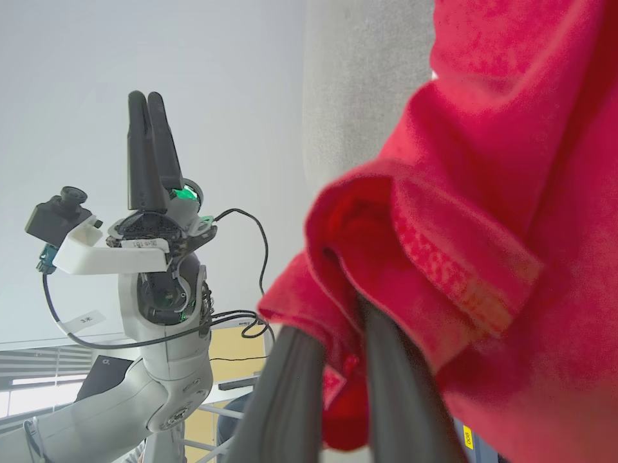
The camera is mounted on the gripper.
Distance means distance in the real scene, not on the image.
Kindly provide the distance between the spot at pixel x=415, y=23 and the spot at pixel x=370, y=42.
68 mm or so.

what's the real distance the spot at pixel x=342, y=103 to the spot at pixel x=324, y=99
Straight line: 68 mm.

Is the spot at pixel x=400, y=71 farther from the camera than the spot at pixel x=370, y=42? Yes or no?
no

From the viewpoint of this shot, is the spot at pixel x=366, y=22 under 600 mm away? Yes or no?
yes

Tell me the distance between the camera and the spot at pixel x=342, y=103.
320 mm.

Need to know how much deeper the spot at pixel x=324, y=99 is than the spot at pixel x=415, y=23.
The spot at pixel x=324, y=99 is 191 mm farther back.

Give me the depth of the spot at pixel x=367, y=87.
Depth: 261 mm.

